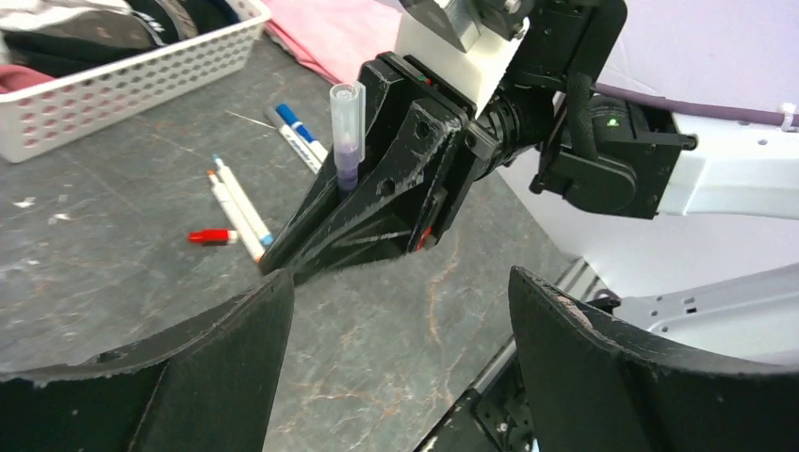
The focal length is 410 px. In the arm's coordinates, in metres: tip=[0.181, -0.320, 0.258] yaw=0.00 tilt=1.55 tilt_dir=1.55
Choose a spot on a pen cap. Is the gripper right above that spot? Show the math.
Pen cap: at (348, 94)
Spot straight below the gripper: (239, 418)
Error right in the image ≈ -0.035 m, after correcting for the viewing angle (in raw pixels, the point is right of the landing spot)
Error up in the image ≈ 0.066 m
Image right, in the arm's axes = (cos(yaw), sin(yaw)) = (cos(0.00), sin(0.00)) = (1.000, 0.000)
Image up, in the arm's axes = (-sin(yaw), cos(yaw)) = (0.000, 1.000)
Move = error right × image right + error up × image up = -0.035 × (1.000, 0.000) + 0.066 × (0.000, 1.000) = (-0.035, 0.066) m
Target = tip + move = (0.181, -0.320) + (-0.035, 0.066) = (0.146, -0.254) m
Length of the move = √((-0.035)² + 0.066²) = 0.075 m
Lined up (within 0.02 m)? 0.075 ≥ 0.02, so no
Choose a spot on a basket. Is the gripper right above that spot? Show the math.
Basket: at (54, 112)
Spot straight below the gripper: (239, 418)
Error right in the image ≈ -0.196 m
Error up in the image ≈ 0.184 m
Image right, in the arm's axes = (cos(yaw), sin(yaw)) = (cos(0.00), sin(0.00)) = (1.000, 0.000)
Image up, in the arm's axes = (-sin(yaw), cos(yaw)) = (0.000, 1.000)
Move = error right × image right + error up × image up = -0.196 × (1.000, 0.000) + 0.184 × (0.000, 1.000) = (-0.196, 0.184) m
Target = tip + move = (0.181, -0.320) + (-0.196, 0.184) = (-0.015, -0.136) m
Length of the move = √((-0.196)² + 0.184²) = 0.269 m
Lined up (within 0.02 m)? 0.269 ≥ 0.02, so no
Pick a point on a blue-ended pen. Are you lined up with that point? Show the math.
Blue-ended pen: at (281, 108)
Spot straight below the gripper: (239, 418)
Error right in the image ≈ -0.036 m, after correcting for the viewing angle (in raw pixels, the point is right of the landing spot)
Error up in the image ≈ 0.340 m
Image right, in the arm's axes = (cos(yaw), sin(yaw)) = (cos(0.00), sin(0.00)) = (1.000, 0.000)
Image up, in the arm's axes = (-sin(yaw), cos(yaw)) = (0.000, 1.000)
Move = error right × image right + error up × image up = -0.036 × (1.000, 0.000) + 0.340 × (0.000, 1.000) = (-0.036, 0.340) m
Target = tip + move = (0.181, -0.320) + (-0.036, 0.340) = (0.145, 0.020) m
Length of the move = √((-0.036)² + 0.340²) = 0.342 m
Lined up (within 0.02 m)? 0.342 ≥ 0.02, so no
